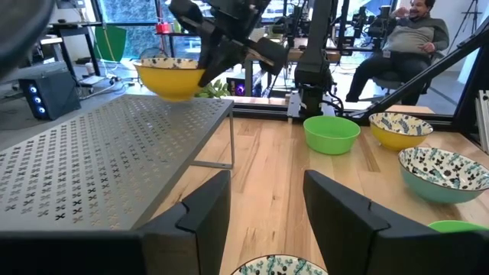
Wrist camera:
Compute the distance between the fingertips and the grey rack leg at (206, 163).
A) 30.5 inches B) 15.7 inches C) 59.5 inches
B
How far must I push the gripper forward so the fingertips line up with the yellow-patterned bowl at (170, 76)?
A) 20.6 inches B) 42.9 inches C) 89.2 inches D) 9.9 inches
D
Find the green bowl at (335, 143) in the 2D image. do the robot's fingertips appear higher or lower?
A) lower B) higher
A
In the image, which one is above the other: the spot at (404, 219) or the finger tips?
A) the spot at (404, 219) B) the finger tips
B
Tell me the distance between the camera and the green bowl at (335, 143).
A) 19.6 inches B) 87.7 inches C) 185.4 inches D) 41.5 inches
A
